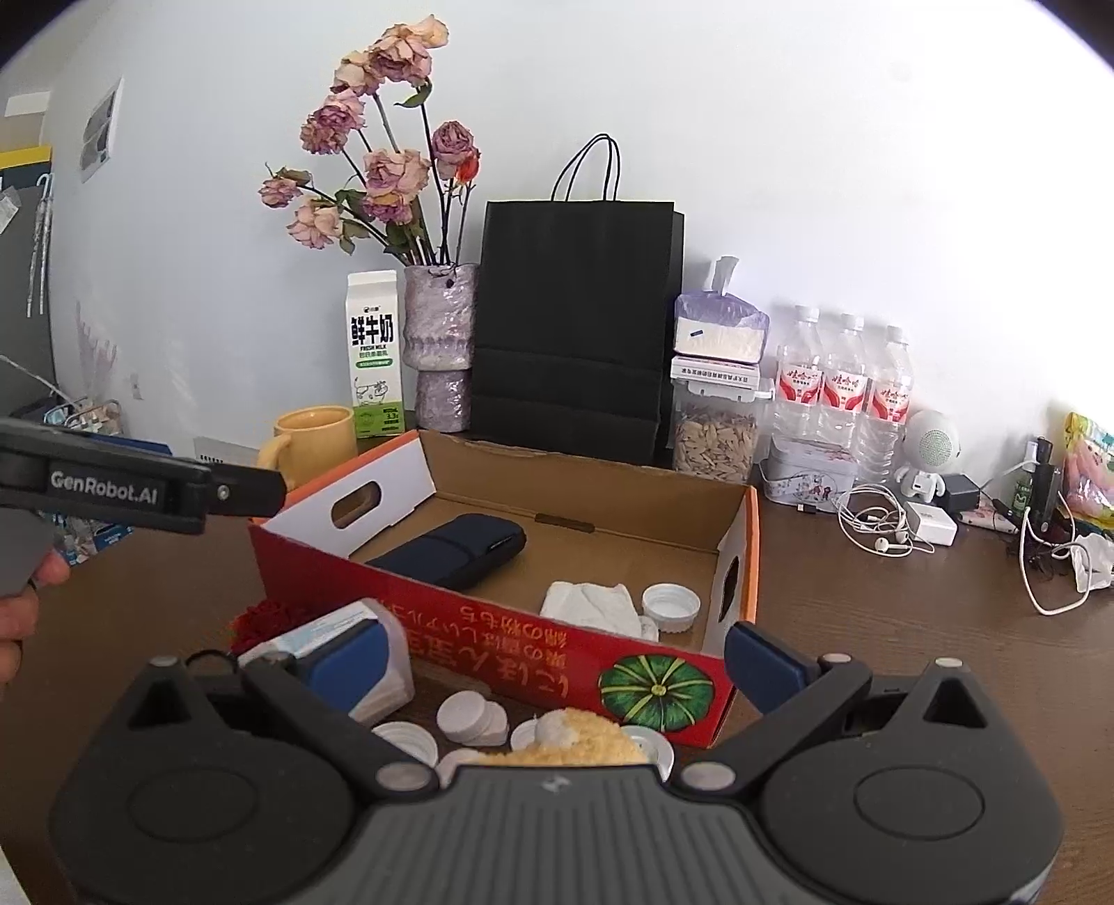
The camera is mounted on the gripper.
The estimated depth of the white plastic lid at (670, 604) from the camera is 14in.
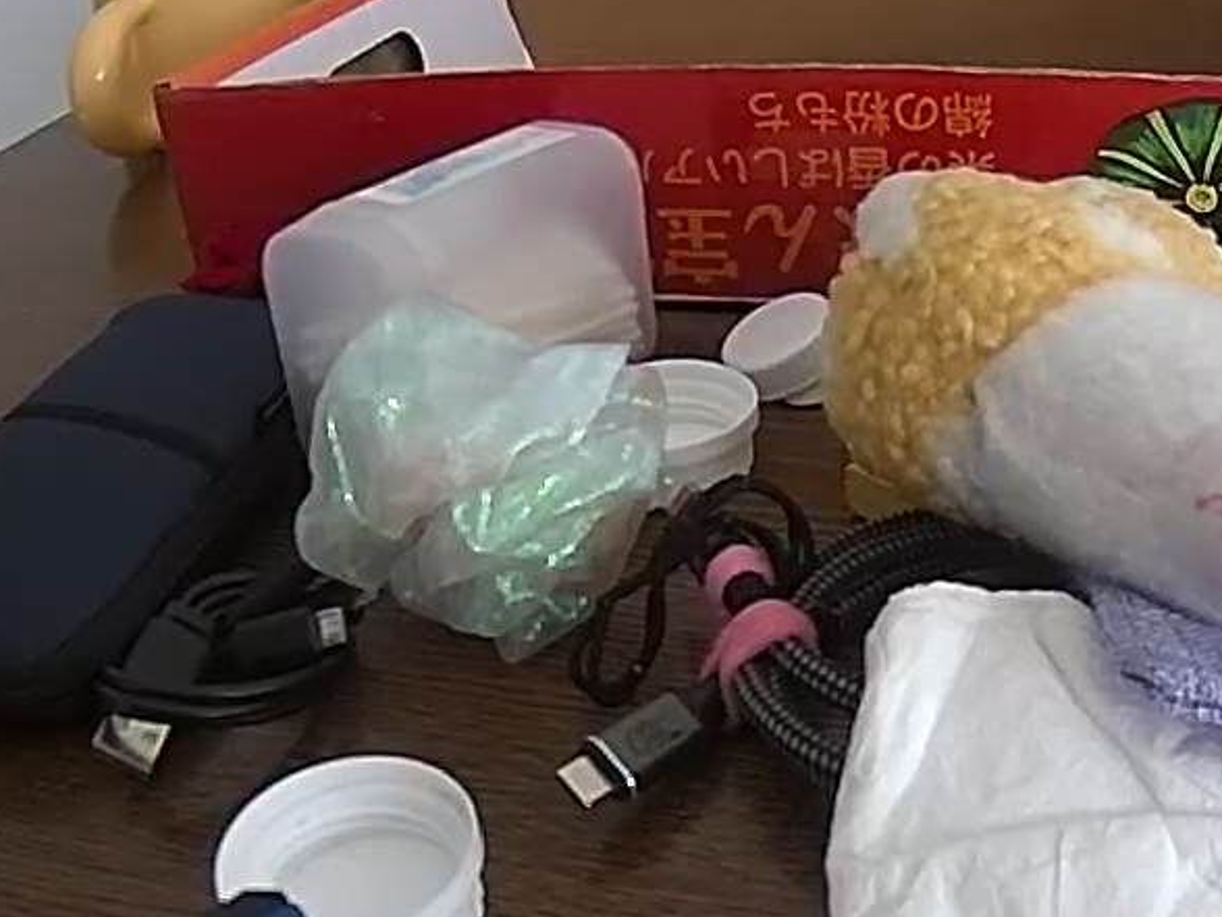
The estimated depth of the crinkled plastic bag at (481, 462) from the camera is 10in.
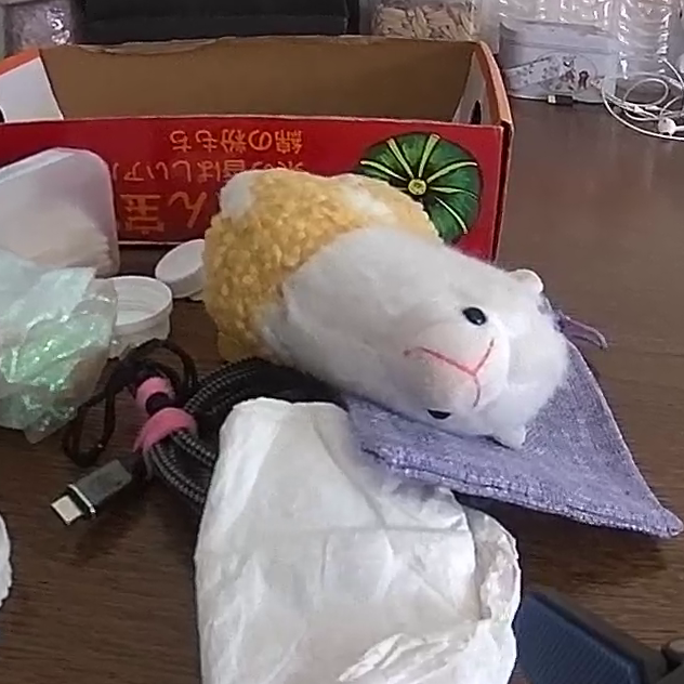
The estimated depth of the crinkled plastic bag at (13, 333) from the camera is 9in.
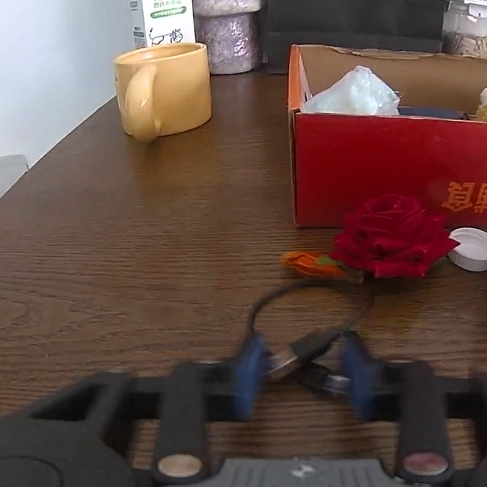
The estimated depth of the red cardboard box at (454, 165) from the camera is 9in.
